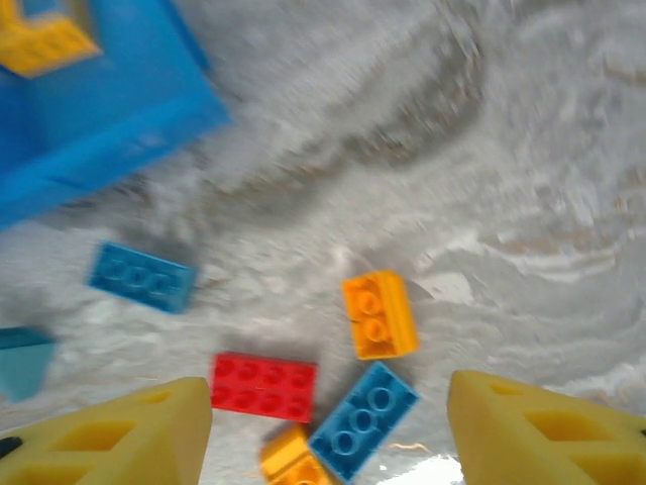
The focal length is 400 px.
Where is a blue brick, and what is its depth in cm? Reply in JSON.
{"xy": [380, 399], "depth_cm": 22.5}
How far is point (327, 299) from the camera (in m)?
0.256
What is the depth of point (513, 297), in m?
0.244
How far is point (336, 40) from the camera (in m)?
0.282
